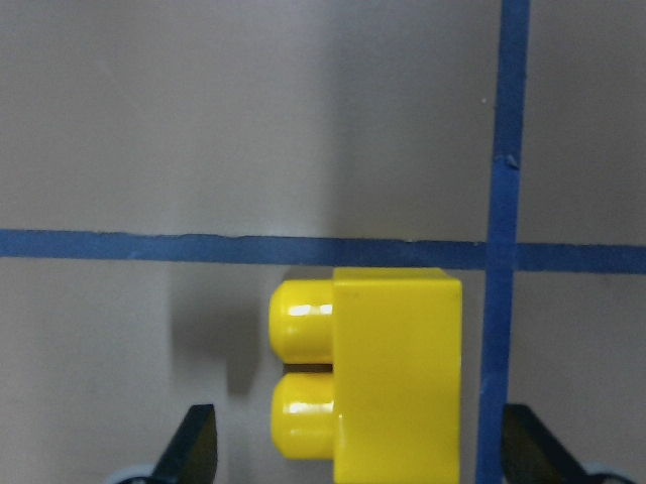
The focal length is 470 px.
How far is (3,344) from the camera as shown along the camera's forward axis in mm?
171

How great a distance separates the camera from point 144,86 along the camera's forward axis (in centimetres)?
16.4

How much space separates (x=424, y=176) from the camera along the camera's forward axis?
16.5 centimetres

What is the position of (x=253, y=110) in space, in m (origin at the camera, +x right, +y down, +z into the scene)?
(-0.025, -0.047, 0.165)

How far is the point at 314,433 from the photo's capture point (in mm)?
146

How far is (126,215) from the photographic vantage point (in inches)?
6.58

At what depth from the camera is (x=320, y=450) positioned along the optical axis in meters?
0.147

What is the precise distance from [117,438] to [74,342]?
3.9 centimetres

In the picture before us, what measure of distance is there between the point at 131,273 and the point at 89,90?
0.218 feet

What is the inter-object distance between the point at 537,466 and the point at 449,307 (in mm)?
47

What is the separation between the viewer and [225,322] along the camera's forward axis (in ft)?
0.556

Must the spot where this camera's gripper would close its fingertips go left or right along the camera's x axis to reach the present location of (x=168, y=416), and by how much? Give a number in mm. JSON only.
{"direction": "left", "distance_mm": 70}

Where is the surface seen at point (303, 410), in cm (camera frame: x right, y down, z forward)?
(-0.7, 5.3, 14.8)

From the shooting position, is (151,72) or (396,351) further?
(151,72)

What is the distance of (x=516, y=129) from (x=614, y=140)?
1.37 inches

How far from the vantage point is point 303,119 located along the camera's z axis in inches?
6.48

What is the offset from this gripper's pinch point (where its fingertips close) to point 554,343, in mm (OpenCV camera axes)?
(70, -22, 9)

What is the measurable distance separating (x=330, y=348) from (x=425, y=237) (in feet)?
0.174

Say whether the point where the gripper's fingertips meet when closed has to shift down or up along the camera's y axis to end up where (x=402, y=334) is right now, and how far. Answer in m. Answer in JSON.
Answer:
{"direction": "up", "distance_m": 0.031}

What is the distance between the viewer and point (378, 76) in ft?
0.536

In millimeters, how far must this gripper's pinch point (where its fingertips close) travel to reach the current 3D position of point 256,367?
41

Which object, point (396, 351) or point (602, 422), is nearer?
point (396, 351)

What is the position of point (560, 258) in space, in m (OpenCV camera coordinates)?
(0.084, 0.005, 0.167)

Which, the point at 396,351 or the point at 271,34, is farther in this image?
the point at 271,34

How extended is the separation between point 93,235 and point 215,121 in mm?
60
